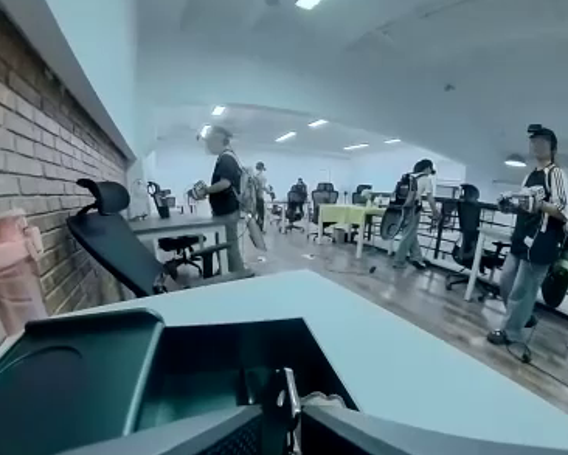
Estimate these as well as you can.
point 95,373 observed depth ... 0.1 m
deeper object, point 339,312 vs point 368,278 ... point 368,278
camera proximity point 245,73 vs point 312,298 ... point 312,298
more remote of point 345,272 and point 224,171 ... point 345,272
